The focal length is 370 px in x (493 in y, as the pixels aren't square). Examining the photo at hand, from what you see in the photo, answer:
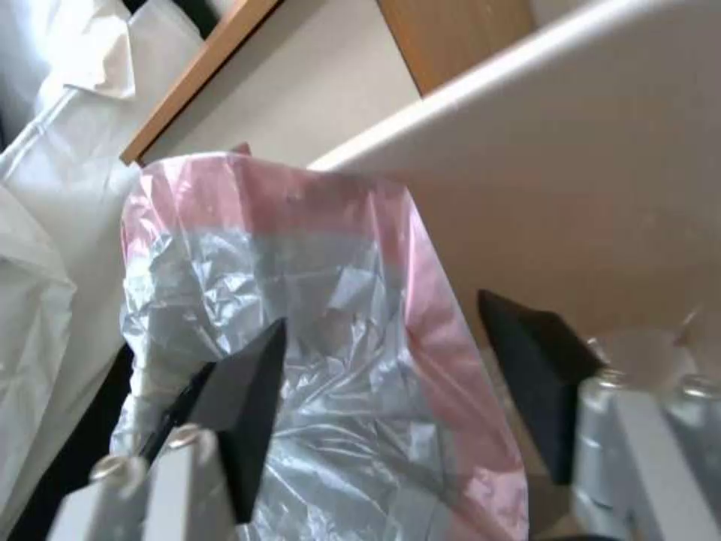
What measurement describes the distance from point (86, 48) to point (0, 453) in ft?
1.30

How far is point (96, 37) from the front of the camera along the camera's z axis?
0.51m

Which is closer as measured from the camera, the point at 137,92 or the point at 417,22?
the point at 417,22

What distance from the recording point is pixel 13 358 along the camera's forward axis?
0.37 m

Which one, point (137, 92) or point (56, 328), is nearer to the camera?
point (56, 328)

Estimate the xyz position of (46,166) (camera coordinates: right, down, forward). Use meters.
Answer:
(-0.395, -0.099, 0.452)

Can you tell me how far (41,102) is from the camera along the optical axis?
51.0cm

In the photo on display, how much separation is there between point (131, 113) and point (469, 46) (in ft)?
1.56

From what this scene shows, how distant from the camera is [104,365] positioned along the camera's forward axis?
45.4cm

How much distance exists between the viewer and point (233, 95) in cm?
32.8

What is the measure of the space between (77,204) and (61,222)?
0.03m

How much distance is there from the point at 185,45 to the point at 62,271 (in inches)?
14.52

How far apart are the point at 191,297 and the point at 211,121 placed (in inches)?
9.58

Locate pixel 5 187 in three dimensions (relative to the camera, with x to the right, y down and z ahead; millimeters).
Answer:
(-415, -74, 421)

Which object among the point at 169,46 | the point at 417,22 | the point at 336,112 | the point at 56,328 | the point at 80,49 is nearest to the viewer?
the point at 417,22

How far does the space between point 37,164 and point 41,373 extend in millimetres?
200

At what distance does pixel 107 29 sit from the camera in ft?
1.70

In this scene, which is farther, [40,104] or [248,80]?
[40,104]

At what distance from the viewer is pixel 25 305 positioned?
375mm

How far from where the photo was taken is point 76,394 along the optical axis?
1.406 ft

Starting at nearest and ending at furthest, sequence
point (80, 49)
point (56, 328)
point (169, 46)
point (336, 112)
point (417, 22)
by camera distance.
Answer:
point (417, 22) → point (336, 112) → point (56, 328) → point (80, 49) → point (169, 46)

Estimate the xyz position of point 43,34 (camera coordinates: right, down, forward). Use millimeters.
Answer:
(-455, -255, 517)

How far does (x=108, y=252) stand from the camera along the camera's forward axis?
1.545ft
